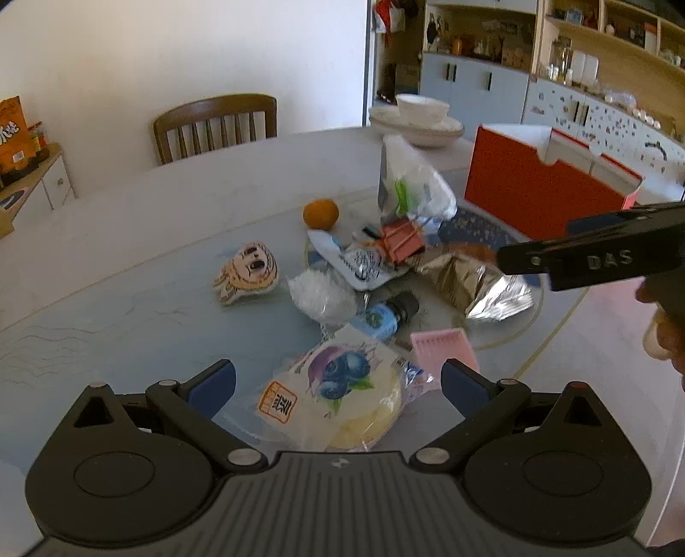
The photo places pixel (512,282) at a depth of 234 mm.
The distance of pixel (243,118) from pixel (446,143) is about 809 mm.
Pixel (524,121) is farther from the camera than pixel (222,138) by 632 mm.
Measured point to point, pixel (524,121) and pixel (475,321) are 2147 mm apart.
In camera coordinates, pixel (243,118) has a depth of 1026 mm.
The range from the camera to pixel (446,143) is 545 mm.
